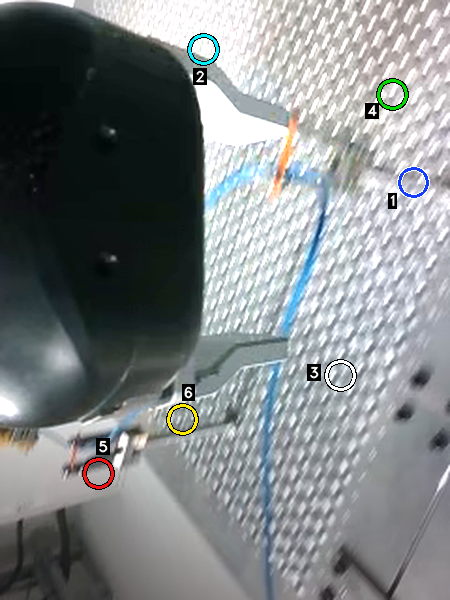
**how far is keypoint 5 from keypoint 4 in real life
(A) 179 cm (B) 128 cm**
(A)

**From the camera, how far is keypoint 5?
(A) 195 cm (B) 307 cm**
(A)

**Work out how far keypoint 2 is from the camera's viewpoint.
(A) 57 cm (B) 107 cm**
(A)

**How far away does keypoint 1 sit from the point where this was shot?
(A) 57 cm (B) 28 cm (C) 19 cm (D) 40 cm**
(D)

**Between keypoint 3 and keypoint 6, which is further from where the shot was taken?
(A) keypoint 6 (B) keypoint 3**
(A)

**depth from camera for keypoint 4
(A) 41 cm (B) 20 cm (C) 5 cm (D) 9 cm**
(A)

